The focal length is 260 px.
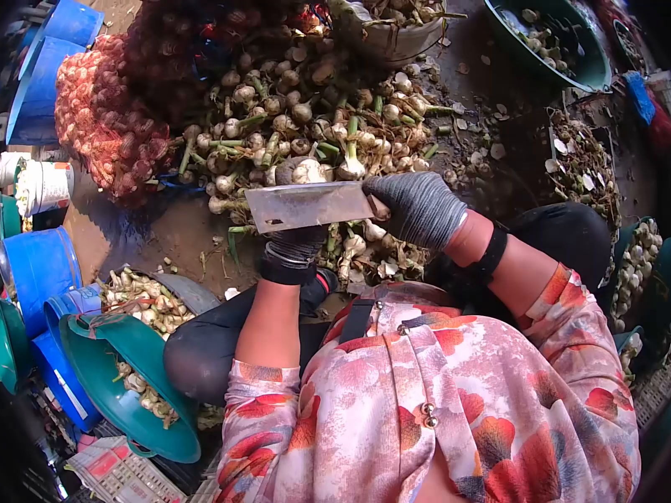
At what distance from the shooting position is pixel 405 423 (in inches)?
6.12

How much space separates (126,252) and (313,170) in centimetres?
98.2

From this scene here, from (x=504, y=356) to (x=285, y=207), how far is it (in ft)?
0.830

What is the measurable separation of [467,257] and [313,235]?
18.3 centimetres

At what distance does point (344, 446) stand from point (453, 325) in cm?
16.0

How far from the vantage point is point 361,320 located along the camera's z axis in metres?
0.324

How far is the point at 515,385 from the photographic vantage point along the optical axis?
0.498 feet

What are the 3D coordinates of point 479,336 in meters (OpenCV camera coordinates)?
(0.141, 0.082, 0.214)

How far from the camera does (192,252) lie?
29.72 inches

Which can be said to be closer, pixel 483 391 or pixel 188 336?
pixel 483 391

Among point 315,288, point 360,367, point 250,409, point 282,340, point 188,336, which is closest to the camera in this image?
point 360,367

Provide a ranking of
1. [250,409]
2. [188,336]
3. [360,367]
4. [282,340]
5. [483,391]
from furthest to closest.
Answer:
[188,336] → [282,340] → [250,409] → [360,367] → [483,391]

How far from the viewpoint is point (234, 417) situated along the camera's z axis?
0.248 m

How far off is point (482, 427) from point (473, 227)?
0.211m

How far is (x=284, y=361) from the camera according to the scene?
1.012ft

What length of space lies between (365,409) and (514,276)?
211mm

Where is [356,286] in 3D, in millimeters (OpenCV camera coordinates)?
(57, 94, 693)

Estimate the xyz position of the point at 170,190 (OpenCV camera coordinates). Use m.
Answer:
(-0.530, -0.201, 0.697)

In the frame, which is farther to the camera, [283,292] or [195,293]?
[195,293]

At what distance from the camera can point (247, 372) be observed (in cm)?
28.3

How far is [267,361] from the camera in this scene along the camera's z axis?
0.293 m

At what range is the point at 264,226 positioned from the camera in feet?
0.746

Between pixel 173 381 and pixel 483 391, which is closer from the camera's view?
pixel 483 391
